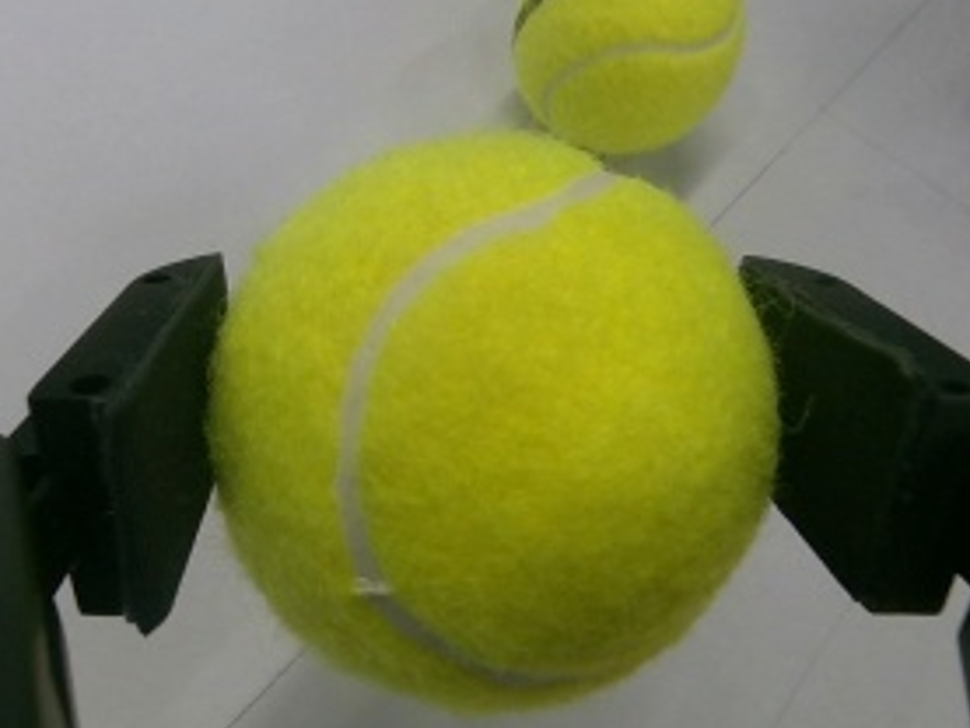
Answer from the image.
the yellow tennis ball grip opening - 6.7 cm
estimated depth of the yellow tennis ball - 7.5 cm
